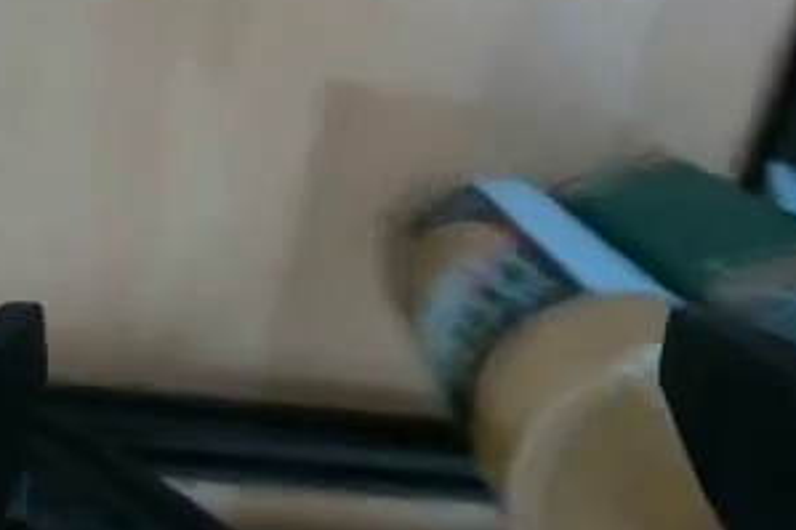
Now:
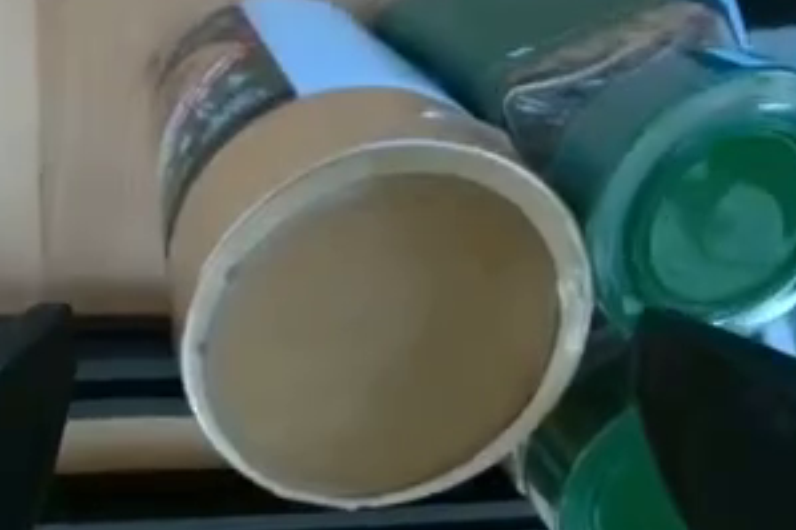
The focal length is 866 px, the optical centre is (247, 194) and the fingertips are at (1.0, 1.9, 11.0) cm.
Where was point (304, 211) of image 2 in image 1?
[611, 393]
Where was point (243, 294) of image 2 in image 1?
[570, 461]
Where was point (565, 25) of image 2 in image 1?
[746, 248]
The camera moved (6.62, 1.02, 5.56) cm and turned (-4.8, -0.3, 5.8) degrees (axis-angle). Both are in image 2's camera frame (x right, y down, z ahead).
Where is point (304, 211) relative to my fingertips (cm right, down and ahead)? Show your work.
Same point in image 1: (611, 393)
Lens distortion: small
With the camera's turn undone = (611, 393) rotated by (4.8, 0.3, -5.8) degrees = (626, 281)
Disparity in x = 626 - 304 = 322 px
Pixels from centre = 626 - 247 = 379 px
Depth = (focal length · move right - pixels from centre · move ahead) / disparity = (866 · 6.62 - 379 · 5.56) / 322 = (5732.92 - 2107.24) / 322 = 3625.68 / 322 = 11.3 cm
Right of the camera = (x - centre x) · depth / focal length = (304 - 247) · 11.3 / 866 = 0.7 cm
Down from the camera = (y - centre y) · depth / focal length = (211 - 194) · 11.3 / 866 = 0.2 cm
From the fingertips = (right, down, depth) - fingertips = (0.7, 0.2, 11.3) - (1.0, 1.9, 11.0) = (-0.3, -1.7, 0.3) cm
Between the fingers? maybe
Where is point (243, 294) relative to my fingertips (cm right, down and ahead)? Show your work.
Same point in image 1: (570, 461)
Lens distortion: small
With the camera's turn undone = (570, 461) rotated by (4.8, 0.3, -5.8) degrees = (590, 351)
Disparity in x = 590 - 243 = 347 px
Pixels from centre = 590 - 247 = 343 px
Depth = (focal length · move right - pixels from centre · move ahead) / disparity = (866 · 6.62 - 343 · 5.56) / 347 = (5732.92 - 1907.08) / 347 = 3825.84 / 347 = 11.0 cm
Right of the camera = (x - centre x) · depth / focal length = (243 - 247) · 11.0 / 866 = -0.1 cm
Down from the camera = (y - centre y) · depth / focal length = (294 - 194) · 11.0 / 866 = 1.3 cm
From the fingertips = (right, down, depth) - fingertips = (-0.1, 1.3, 11.0) - (1.0, 1.9, 11.0) = (-1.1, -0.6, 0.0) cm
Between the fingers? yes
